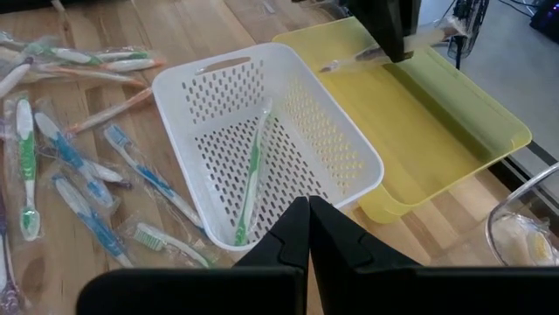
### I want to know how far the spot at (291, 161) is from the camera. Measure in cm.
~32.2 centimeters

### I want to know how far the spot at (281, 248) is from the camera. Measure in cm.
~6.5 centimeters

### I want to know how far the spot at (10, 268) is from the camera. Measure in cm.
~24.2 centimeters

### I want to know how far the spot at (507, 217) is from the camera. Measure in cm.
~29.7 centimeters

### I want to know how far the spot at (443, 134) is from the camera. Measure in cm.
~36.3 centimeters

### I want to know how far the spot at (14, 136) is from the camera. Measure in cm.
~30.7 centimeters

